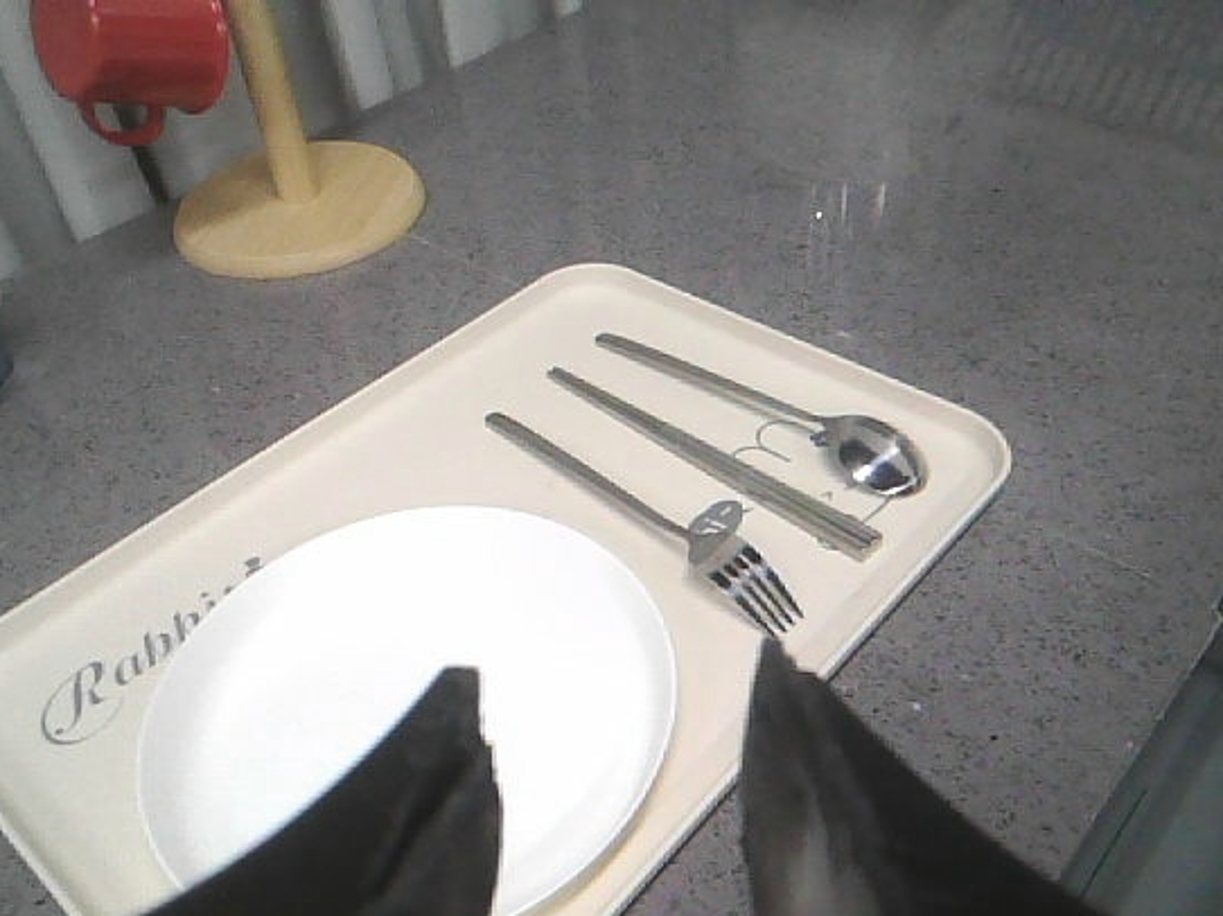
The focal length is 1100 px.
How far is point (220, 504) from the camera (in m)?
0.485
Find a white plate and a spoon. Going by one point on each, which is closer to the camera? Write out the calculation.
White plate: at (319, 653), depth: about 41.8 cm
Spoon: at (876, 456), depth: about 47.8 cm
Depths: 41.8 < 47.8
Closer: white plate
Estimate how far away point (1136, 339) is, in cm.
53.7
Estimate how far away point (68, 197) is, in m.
0.669
